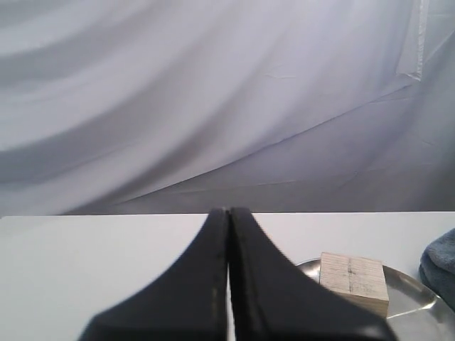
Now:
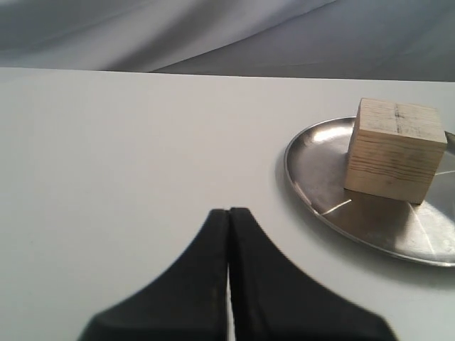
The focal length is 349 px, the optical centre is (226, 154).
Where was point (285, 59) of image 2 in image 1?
[264, 179]
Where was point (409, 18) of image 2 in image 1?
[366, 143]
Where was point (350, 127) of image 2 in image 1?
[319, 269]
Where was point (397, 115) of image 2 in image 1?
[349, 271]
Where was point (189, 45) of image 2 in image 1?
[179, 172]
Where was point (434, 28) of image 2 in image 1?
[389, 149]
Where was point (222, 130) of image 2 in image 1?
hidden
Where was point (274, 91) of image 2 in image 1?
hidden
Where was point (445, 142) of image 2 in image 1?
[387, 299]
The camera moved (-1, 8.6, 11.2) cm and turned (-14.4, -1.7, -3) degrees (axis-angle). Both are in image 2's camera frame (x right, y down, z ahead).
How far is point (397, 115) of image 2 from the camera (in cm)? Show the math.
In image 1: (349, 271)
Lens distortion: small
With the camera's turn undone = (349, 271) rotated by (14.4, 1.7, 3) degrees = (350, 186)
Shift in y = 186 - 115 = 71 px
Pixels from centre = 186 - 154 = 32 px
Depth = (focal length · move down - pixels from centre · move ahead) / shift = (349 · 8.6 - 32 · 11.2) / 71 = (3001.4 - 358.4) / 71 = 2643 / 71 = 37.2 cm
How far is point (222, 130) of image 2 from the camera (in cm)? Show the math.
In image 1: hidden, so can't triangulate
Depth ≈ 51.0 cm
